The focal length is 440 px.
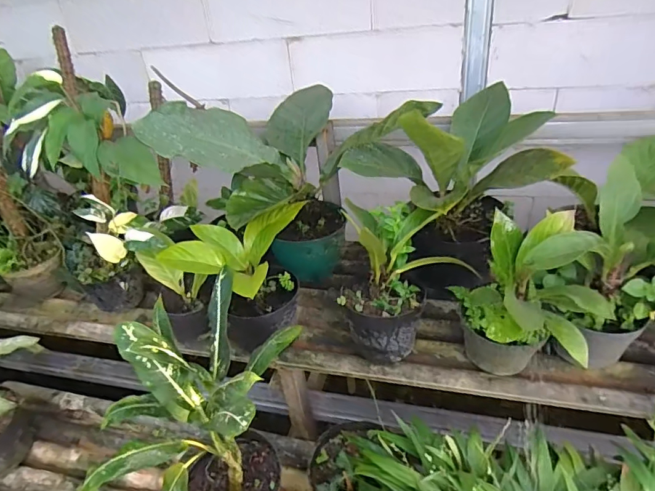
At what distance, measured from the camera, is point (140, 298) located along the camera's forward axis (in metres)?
1.233

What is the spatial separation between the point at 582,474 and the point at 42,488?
129.1 centimetres

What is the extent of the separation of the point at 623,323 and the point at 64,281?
1453mm

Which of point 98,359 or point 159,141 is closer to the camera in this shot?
point 159,141

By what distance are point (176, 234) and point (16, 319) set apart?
0.525 metres

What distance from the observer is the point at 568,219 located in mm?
774

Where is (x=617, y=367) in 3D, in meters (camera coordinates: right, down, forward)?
(0.600, 0.251, 0.908)

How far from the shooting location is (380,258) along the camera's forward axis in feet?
2.912

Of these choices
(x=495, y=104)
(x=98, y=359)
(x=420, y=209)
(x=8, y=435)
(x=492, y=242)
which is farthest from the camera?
(x=98, y=359)

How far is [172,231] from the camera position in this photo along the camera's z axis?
1201 mm

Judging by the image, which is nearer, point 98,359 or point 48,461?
point 48,461

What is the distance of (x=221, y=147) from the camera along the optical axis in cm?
105.5

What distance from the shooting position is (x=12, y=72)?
1.618 m

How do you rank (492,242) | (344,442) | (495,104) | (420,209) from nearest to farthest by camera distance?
1. (492,242)
2. (420,209)
3. (344,442)
4. (495,104)

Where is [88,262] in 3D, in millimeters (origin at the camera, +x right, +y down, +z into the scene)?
(-672, 48, 1227)

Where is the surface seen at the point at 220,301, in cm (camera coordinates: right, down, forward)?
(-20.7, 10.8, 84.6)

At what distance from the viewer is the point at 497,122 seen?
1130mm

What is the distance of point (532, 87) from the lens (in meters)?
1.474

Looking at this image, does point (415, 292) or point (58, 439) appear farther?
point (58, 439)

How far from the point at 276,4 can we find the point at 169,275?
3.543ft

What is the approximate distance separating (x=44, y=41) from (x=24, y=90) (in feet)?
2.521

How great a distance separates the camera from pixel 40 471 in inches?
46.81

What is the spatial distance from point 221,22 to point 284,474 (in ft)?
5.033
